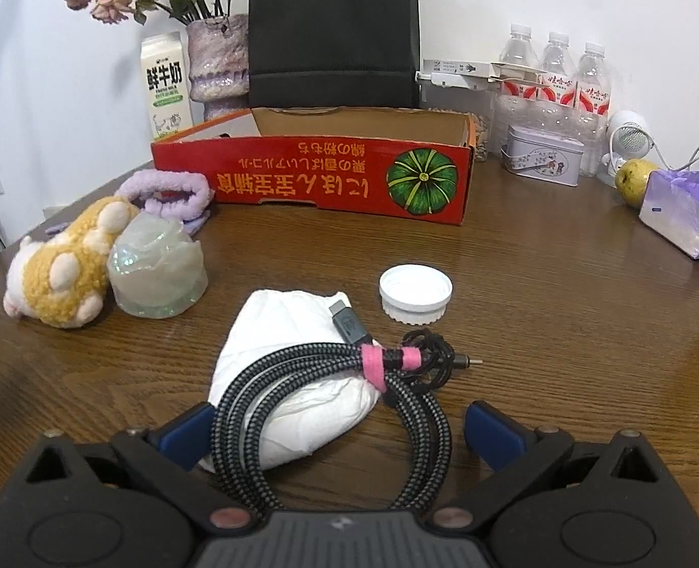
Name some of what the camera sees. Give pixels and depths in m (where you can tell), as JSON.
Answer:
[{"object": "purple pouch", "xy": [686, 219]}, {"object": "tabletop", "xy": [571, 317], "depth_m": 0.214}, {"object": "coiled cable", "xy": [342, 383]}, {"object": "white cap", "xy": [415, 293], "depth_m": 0.206}, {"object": "tin", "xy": [543, 160], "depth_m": 0.447}, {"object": "white wad", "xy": [274, 316], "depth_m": 0.197}]

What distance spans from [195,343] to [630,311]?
11.45 inches

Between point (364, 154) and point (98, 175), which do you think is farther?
point (98, 175)

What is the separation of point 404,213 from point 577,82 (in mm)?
413

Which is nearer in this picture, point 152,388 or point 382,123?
point 152,388

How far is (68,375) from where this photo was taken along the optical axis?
17.2 centimetres

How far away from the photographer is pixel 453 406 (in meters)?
0.157

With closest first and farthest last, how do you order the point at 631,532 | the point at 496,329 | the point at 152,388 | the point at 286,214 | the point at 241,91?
the point at 631,532 → the point at 152,388 → the point at 496,329 → the point at 286,214 → the point at 241,91

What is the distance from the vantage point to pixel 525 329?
206 mm

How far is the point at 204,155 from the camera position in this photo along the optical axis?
344 mm

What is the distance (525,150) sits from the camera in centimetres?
44.9

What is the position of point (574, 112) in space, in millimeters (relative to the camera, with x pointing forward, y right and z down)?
(466, 344, -272)

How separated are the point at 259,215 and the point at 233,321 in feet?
0.514

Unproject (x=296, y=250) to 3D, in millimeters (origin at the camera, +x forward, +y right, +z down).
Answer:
(283, -40, -26)

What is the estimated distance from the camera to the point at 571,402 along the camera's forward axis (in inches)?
6.23

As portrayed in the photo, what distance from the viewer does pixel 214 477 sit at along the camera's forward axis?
0.394ft

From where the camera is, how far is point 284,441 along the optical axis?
0.133 m

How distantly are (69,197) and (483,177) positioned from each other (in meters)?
1.162
